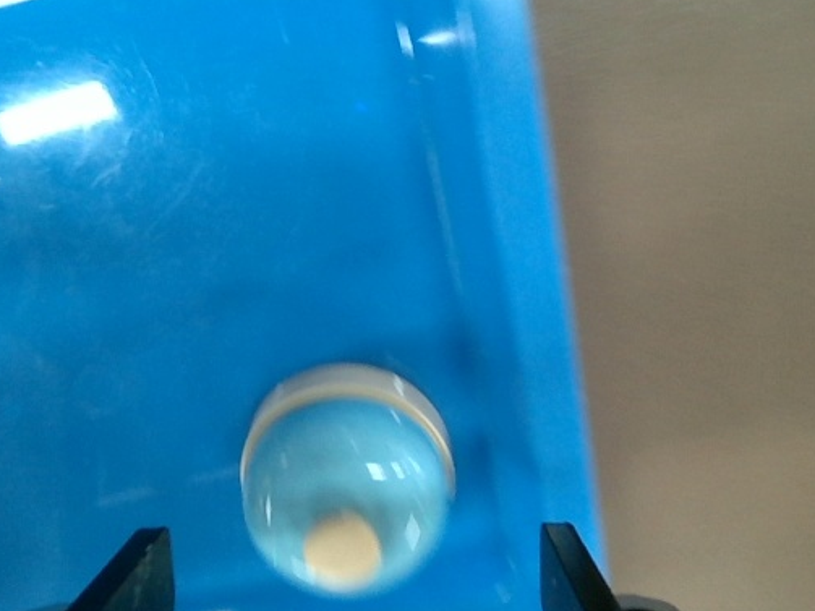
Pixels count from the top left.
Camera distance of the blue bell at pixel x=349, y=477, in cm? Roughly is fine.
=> 16 cm
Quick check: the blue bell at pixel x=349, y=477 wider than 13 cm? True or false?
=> False
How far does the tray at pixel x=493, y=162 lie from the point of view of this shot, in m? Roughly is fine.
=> 0.14 m
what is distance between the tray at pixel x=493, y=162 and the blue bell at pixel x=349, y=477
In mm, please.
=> 86 mm
